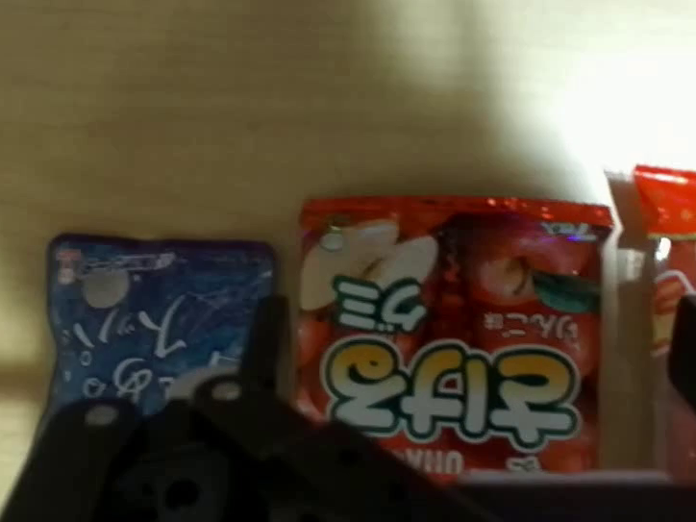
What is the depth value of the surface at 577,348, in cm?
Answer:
21.4 cm
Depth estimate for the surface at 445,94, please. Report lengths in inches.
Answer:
9.3 in
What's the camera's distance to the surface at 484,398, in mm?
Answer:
217 mm
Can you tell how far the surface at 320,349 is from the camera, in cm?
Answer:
22.8 cm
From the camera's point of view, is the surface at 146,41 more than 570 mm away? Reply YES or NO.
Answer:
NO
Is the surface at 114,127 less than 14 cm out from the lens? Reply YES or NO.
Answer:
NO
